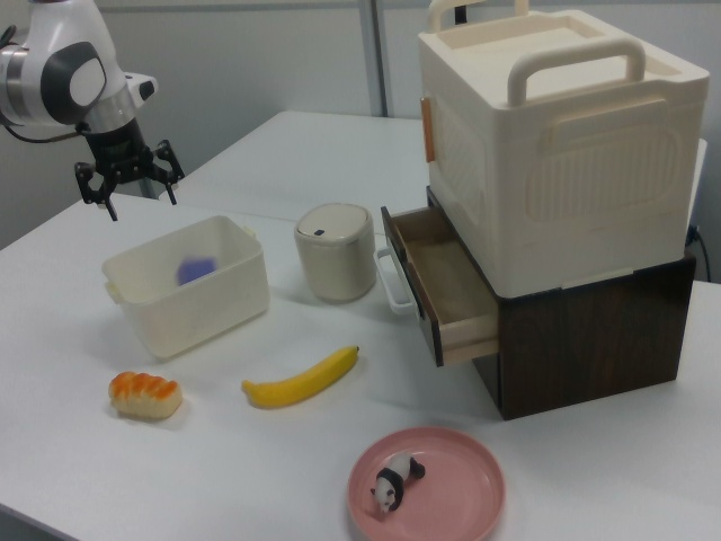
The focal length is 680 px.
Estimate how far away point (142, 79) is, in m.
0.979
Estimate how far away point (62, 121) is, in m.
0.830
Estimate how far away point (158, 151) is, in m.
1.029
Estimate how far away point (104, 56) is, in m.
0.885
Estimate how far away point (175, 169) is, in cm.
104.9
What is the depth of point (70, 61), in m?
0.813
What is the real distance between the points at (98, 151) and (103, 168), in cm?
4.2
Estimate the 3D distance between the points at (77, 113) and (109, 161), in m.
0.150
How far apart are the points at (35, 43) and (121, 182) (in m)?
0.263
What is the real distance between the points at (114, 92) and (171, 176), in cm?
17.3
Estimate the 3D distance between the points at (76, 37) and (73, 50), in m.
0.022
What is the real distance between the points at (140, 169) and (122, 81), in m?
0.140
